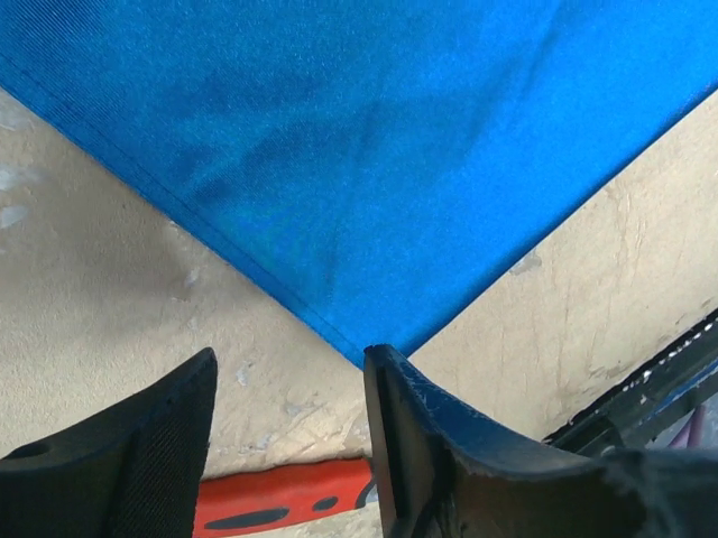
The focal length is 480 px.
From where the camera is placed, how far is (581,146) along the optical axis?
7.63 inches

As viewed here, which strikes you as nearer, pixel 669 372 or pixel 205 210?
pixel 205 210

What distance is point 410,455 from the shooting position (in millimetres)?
103

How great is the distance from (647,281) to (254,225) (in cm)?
23.7

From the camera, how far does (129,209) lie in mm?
132

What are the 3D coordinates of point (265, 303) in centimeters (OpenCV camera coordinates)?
(-3.4, 1.2, 17.2)

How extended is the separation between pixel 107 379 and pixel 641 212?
0.25 metres

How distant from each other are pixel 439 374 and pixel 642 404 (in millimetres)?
217

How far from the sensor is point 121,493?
73 millimetres

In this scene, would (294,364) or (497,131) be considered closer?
(497,131)

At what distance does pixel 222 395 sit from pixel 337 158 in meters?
0.10

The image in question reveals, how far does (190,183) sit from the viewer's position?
135mm

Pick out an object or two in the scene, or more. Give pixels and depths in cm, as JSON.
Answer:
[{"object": "wrench", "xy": [278, 503], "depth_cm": 22.4}, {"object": "napkin", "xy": [347, 145], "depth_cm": 14.9}]

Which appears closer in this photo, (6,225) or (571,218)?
(6,225)

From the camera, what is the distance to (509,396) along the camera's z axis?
0.29 m

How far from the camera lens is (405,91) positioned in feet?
0.48

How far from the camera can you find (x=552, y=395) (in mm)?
314

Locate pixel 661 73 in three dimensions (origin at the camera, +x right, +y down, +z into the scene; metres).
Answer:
(0.114, -0.074, 0.190)
